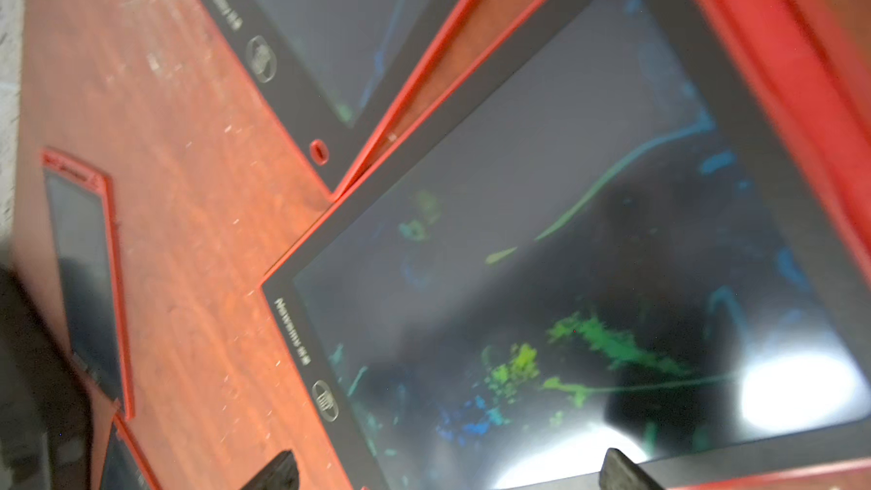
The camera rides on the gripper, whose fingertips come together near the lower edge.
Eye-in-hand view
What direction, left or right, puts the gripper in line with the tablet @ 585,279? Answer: right
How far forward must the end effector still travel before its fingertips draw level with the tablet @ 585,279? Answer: approximately 0.031 meters
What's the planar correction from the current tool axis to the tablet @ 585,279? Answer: right 0.041 meters, then up 0.043 meters
